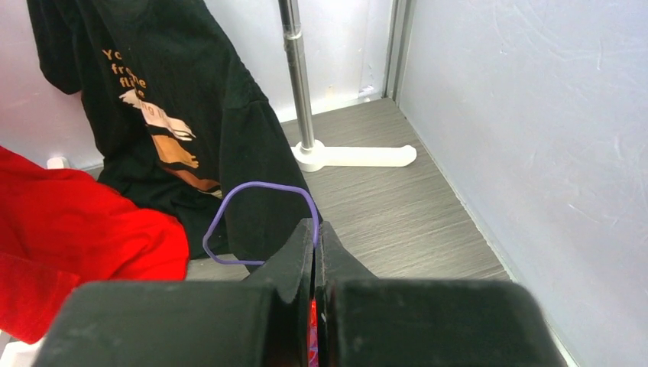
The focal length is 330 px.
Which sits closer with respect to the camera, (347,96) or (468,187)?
(468,187)

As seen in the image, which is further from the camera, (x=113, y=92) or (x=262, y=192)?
(x=113, y=92)

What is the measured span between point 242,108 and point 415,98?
490 millimetres

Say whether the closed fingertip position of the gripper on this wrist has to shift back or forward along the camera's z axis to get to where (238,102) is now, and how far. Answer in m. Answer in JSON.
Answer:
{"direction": "forward", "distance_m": 0.076}

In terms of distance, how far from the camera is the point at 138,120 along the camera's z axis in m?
0.483

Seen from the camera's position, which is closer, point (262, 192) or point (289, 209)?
point (262, 192)

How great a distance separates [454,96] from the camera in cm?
52.0

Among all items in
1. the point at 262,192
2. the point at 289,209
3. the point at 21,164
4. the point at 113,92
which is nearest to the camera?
the point at 262,192

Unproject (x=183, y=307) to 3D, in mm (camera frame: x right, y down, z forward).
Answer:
(-14, 12, 33)

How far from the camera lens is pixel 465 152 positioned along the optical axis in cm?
52.9

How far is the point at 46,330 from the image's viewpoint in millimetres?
337

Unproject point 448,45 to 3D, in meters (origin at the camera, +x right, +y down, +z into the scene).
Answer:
(0.197, -0.217, 0.502)

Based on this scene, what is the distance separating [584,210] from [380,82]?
459mm

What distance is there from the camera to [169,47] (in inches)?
10.15

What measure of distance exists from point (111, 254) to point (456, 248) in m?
0.516

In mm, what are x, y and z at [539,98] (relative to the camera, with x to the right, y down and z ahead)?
(250, -101, 372)

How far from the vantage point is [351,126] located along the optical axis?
2.184 ft

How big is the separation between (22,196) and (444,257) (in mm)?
672

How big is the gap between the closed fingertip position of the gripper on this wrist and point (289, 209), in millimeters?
158

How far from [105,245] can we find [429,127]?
57.4 cm

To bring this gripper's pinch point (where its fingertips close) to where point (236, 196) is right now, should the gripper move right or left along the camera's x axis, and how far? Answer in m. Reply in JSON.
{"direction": "left", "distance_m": 0.067}

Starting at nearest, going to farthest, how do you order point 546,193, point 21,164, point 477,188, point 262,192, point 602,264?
point 262,192 < point 602,264 < point 546,193 < point 477,188 < point 21,164

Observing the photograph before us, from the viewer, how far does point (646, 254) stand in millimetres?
306

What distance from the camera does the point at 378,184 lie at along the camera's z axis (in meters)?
0.570

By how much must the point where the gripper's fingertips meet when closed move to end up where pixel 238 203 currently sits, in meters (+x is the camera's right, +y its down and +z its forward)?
(-0.067, -0.004, 0.135)

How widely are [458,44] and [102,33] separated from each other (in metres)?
0.460

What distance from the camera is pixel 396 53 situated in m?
0.639
